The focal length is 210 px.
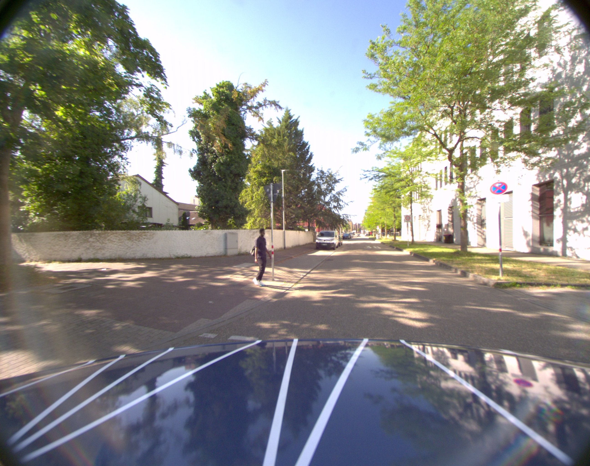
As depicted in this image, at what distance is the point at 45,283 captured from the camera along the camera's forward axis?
6.44 meters

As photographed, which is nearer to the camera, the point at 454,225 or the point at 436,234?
the point at 454,225

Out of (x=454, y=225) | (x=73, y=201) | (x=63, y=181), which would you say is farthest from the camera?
(x=454, y=225)

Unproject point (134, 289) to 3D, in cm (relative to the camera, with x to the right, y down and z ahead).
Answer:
(-478, 158, 611)

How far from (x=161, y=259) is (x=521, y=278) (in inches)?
608

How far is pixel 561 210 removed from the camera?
10844 mm

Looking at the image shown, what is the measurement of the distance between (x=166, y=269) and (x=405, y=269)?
10788 millimetres

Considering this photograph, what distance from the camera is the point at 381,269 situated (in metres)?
9.68

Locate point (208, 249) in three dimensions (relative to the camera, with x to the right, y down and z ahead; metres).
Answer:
(-5.25, 0.82, 12.44)

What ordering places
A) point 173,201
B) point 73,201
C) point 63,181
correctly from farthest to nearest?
point 173,201, point 73,201, point 63,181

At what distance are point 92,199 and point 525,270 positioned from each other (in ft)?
69.7

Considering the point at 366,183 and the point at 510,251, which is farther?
the point at 366,183

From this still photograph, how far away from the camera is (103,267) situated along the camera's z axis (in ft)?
31.0

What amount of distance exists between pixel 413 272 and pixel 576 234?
9.01m

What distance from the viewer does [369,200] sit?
4571cm

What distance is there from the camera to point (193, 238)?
12.0 meters

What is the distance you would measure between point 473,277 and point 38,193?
66.0 feet

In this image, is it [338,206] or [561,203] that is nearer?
[561,203]

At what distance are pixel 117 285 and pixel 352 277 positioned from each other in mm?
7895

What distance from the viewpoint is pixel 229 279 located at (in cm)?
726

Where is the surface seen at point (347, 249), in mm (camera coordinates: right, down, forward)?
(5490, 1505, 22048)

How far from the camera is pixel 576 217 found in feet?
33.2

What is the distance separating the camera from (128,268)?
30.1 ft
